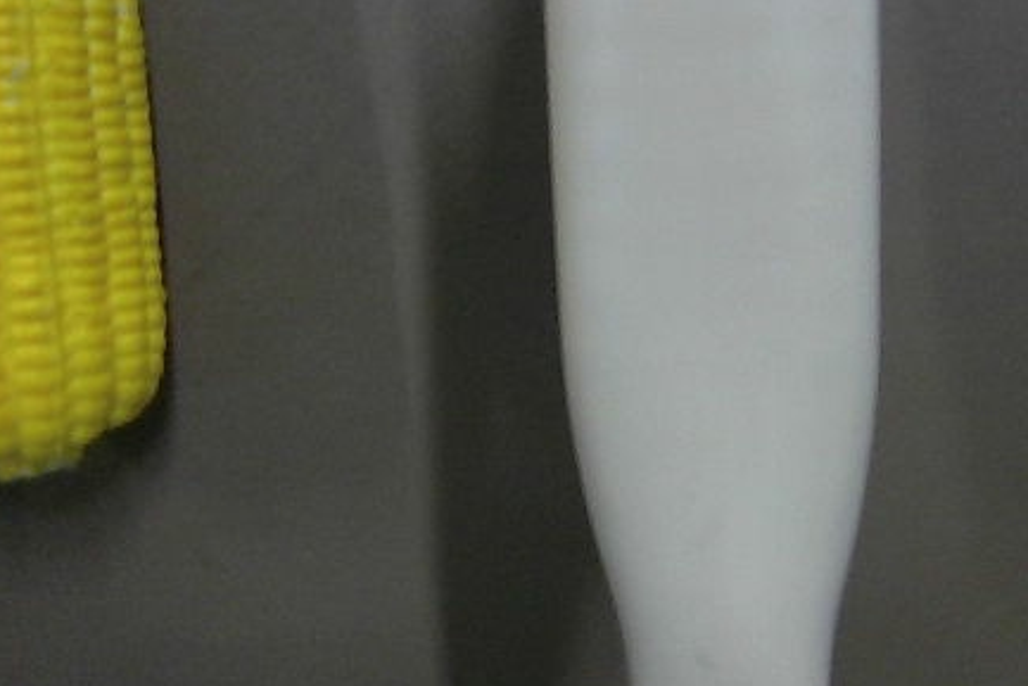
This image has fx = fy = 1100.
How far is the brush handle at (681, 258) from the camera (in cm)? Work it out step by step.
Physical size ≈ 3.5 cm
Edges: (556, 260), (878, 255)
Size in pixels = sqrt((878 - 556)^2 + (260 - 255)^2) = 322 px
Depth = focal length * physical size / size in pixels = 1100 * 3.5 / 322 = 12.0 cm
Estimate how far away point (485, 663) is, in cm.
27.0
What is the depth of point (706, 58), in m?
0.109
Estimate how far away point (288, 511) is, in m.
0.259
